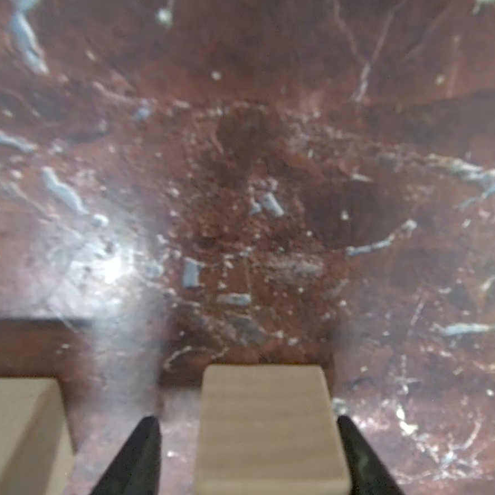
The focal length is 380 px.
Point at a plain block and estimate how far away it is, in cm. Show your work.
Location: (272, 474)
Edges: (196, 463), (346, 463)
Span in pixels = 346 − 196 = 150 px
Real span ≈ 3.0 cm
Depth = focal length × real span ÷ span in pixels = 380 × 3.0 ÷ 150 = 7.6 cm
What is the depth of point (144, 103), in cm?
7.2
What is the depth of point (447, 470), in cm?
11.3
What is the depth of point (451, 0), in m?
0.067
